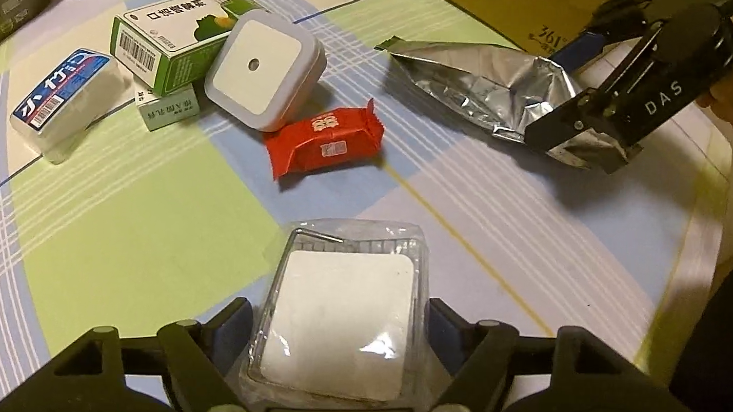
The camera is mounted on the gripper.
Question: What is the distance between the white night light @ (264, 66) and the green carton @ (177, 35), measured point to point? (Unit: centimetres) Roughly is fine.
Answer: 6

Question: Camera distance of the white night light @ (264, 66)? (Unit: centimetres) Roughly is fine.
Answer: 21

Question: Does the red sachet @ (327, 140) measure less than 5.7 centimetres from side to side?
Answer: yes

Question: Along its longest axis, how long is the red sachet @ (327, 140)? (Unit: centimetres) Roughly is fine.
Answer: 7

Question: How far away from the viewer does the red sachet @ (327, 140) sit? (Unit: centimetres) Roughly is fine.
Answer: 20

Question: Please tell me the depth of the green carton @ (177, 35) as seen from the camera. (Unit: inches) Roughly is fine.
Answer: 8

